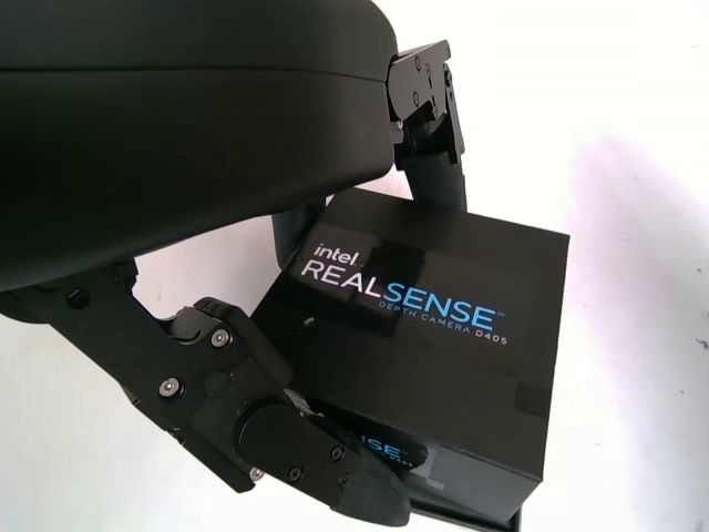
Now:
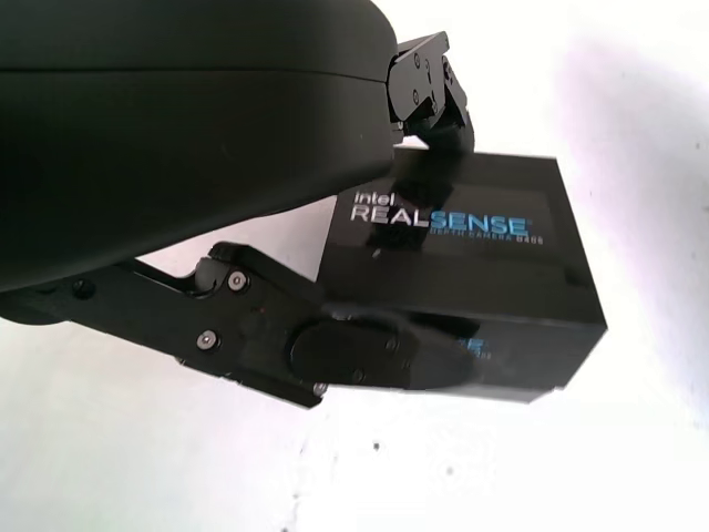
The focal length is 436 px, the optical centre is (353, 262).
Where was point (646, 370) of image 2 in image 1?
[619, 518]
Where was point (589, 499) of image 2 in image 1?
out of view
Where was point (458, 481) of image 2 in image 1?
out of view
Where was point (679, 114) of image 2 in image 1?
[683, 235]
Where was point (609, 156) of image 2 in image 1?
[608, 265]
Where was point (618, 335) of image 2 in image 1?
[593, 470]
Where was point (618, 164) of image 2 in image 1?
[616, 275]
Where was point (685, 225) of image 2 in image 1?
[677, 357]
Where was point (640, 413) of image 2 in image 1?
out of view
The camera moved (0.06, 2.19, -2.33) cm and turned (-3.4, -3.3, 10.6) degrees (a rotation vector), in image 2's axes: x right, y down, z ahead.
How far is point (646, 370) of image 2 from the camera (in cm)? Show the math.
In image 1: (619, 518)
Lens distortion: small
Corrected for the turn = (619, 518) rotated by (3.4, 3.3, -10.6) degrees = (687, 439)
Parallax in y = 439 - 370 = 69 px
Pixels from centre = 439 - 262 = 177 px
Depth = (focal length × move down - pixels from centre × move ahead) / parallax = (436 × 2.19 - 177 × (-2.33)) / 69 = (954.84 - (-412.41)) / 69 = 1367.25 / 69 = 19.8 cm
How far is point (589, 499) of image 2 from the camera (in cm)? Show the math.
In image 1: out of view, so can't triangulate
Estimated depth ≈ 18.3 cm
